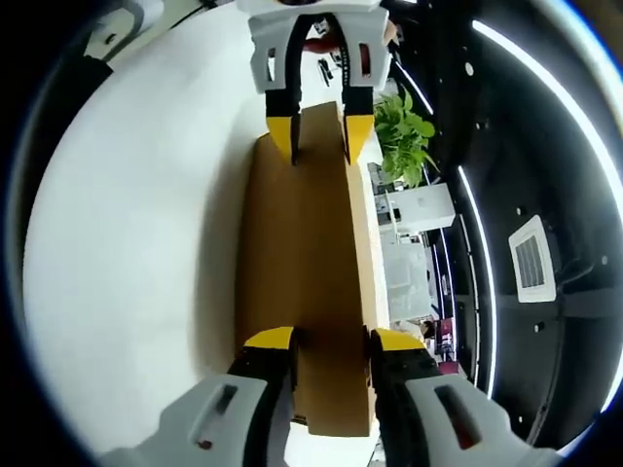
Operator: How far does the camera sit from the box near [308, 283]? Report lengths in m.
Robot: Maybe 0.126 m.
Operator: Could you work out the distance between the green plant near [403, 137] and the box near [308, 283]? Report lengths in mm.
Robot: Best guess: 662 mm.
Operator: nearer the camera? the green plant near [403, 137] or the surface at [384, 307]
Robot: That's the green plant near [403, 137].
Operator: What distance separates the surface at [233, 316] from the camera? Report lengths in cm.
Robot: Around 15.8 cm.
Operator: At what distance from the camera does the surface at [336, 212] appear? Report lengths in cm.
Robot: Around 13.8 cm.
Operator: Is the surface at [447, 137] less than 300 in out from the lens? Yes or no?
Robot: Yes.
